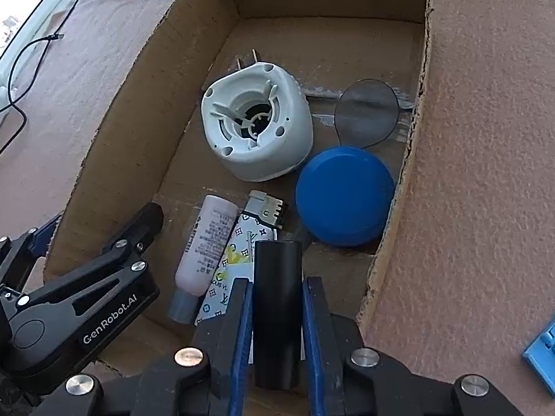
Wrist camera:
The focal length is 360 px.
Which word wrongly describes where the pink tube seen at 205,246 is relative to the blue round lid seen at 345,188, left or right?
=> right
If the camera moved only as far as the black cylinder seen at 276,304 is away, would it still fall short of the pink tube seen at 205,246?
=> yes
Scanning the image column by column from right to left, which do you reach first, the pink tube seen at 205,246 or the blue round lid seen at 345,188?
=> the blue round lid
